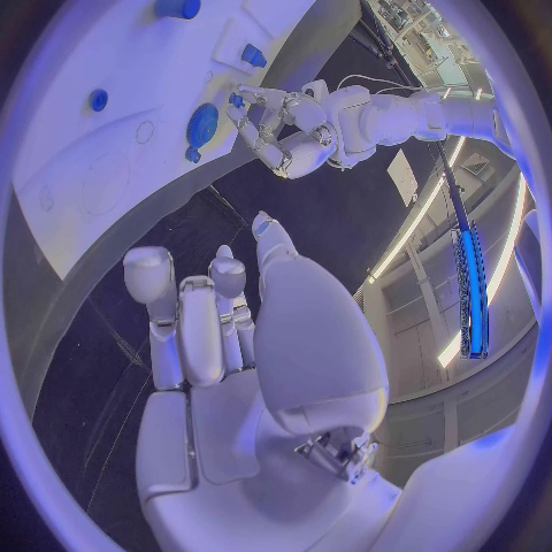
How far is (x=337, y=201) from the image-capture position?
902 mm

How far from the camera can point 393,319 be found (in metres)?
2.312

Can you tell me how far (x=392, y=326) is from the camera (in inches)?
90.70

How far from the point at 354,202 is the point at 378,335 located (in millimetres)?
1859

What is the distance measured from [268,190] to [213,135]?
0.786 m

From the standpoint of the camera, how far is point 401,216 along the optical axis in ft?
2.829

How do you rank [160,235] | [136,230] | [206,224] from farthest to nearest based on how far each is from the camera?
[206,224] > [160,235] > [136,230]

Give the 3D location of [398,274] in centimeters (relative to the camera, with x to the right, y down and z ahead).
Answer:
(242.0, -2.0, 234.1)

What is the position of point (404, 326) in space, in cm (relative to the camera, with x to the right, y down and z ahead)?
(235.1, 71.1, 206.8)

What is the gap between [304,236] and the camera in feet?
3.333

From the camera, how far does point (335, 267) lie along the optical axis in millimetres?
1063

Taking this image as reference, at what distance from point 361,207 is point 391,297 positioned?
2.457 m

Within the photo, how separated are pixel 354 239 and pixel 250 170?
2.615ft

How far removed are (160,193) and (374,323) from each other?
8.335ft

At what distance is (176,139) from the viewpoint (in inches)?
6.45

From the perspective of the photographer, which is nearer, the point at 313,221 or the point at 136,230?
the point at 136,230

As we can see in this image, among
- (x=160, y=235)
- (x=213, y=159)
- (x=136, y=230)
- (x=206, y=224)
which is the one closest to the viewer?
(x=136, y=230)

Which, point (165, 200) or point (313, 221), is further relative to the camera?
point (313, 221)

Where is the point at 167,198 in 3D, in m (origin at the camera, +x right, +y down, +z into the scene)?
(-0.190, -0.114, 0.235)

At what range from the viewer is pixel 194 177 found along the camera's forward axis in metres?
0.282

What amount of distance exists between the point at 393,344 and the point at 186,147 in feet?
10.534

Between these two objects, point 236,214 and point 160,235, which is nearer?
point 160,235

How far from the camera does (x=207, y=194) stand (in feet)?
3.084
